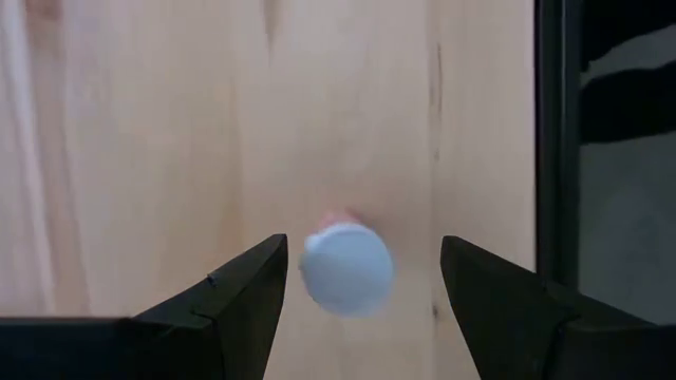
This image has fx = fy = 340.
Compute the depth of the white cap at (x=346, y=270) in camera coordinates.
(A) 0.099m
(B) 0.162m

A

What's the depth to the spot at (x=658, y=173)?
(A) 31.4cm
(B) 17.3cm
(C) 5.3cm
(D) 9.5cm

B

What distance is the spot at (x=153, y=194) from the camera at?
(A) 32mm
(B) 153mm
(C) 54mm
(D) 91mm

B

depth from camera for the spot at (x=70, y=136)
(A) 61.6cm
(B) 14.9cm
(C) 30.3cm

B

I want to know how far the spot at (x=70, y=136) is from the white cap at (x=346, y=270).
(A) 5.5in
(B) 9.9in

A

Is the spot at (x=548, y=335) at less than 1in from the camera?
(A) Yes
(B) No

B

